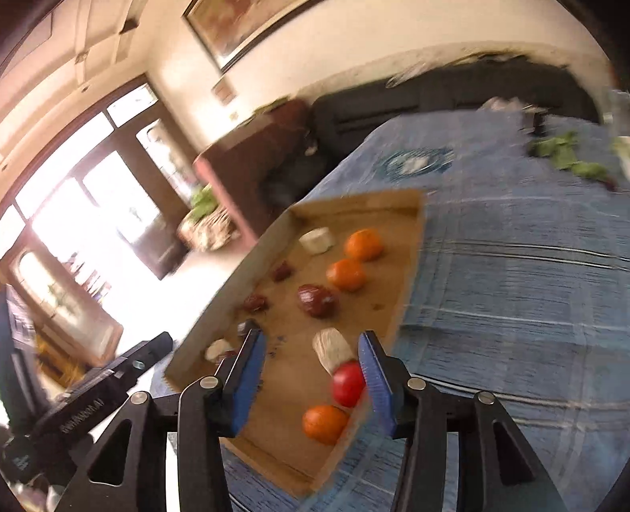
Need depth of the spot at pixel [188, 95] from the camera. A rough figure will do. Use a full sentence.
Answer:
The camera is separated from the spot at pixel [188, 95] by 2.3 m.
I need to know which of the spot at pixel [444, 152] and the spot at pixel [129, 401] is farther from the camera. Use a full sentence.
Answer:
Between the spot at pixel [444, 152] and the spot at pixel [129, 401], the object deeper in the scene is the spot at pixel [444, 152].
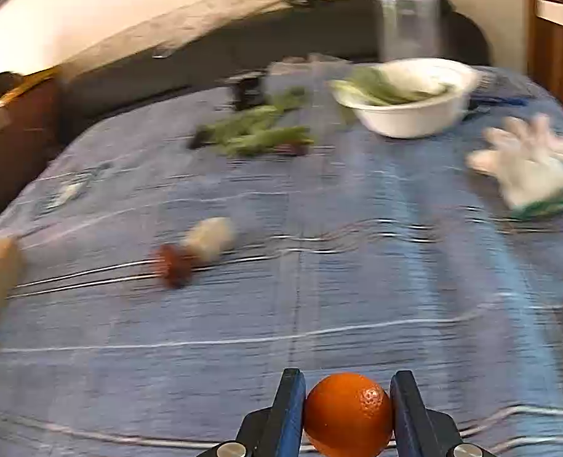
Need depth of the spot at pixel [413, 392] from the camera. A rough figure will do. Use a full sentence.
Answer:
The camera is separated from the spot at pixel [413, 392] by 0.1 m.
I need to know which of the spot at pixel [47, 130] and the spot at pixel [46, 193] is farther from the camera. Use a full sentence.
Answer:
Between the spot at pixel [47, 130] and the spot at pixel [46, 193], the object deeper in the scene is the spot at pixel [47, 130].
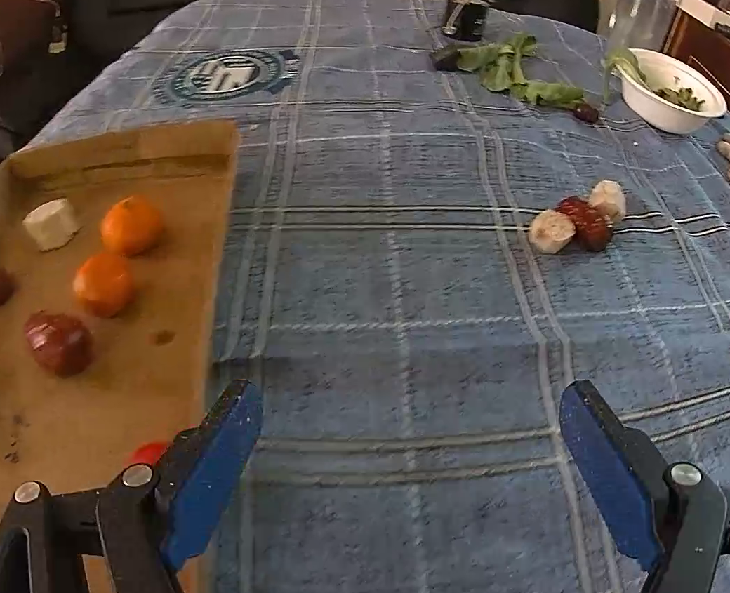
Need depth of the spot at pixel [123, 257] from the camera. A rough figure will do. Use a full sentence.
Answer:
The camera is separated from the spot at pixel [123, 257] by 0.2 m.
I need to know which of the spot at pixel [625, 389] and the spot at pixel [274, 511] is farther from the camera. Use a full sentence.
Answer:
Between the spot at pixel [625, 389] and the spot at pixel [274, 511], the object deeper in the scene is the spot at pixel [625, 389].
